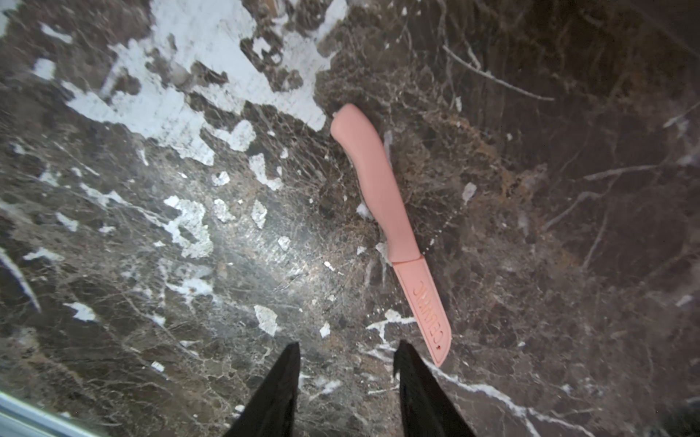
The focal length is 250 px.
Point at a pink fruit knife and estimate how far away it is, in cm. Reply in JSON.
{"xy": [353, 132], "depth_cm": 12.2}
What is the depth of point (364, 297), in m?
0.161
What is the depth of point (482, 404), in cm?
20.0
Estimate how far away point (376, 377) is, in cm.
18.4
